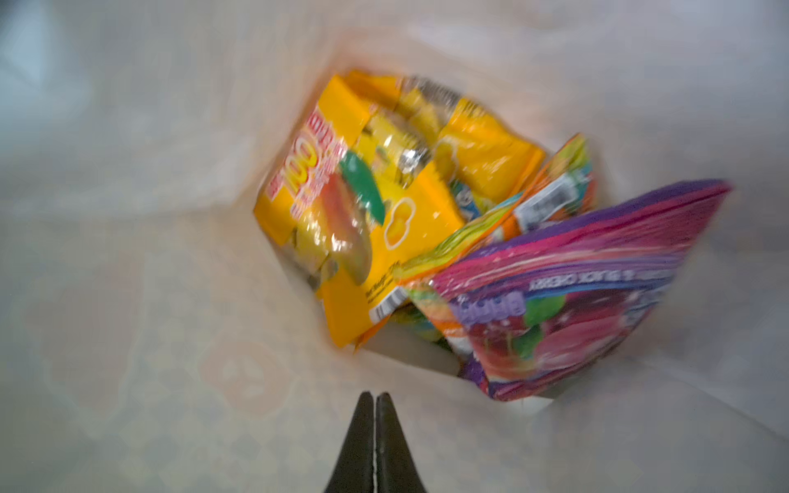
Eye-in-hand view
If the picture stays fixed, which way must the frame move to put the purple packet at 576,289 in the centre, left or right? right
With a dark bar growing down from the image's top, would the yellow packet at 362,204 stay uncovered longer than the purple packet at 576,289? no
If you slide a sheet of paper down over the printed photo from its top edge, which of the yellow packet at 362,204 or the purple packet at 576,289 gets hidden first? the yellow packet
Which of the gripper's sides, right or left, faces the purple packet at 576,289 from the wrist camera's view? right
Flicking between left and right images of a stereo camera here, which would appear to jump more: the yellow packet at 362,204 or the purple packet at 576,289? the purple packet
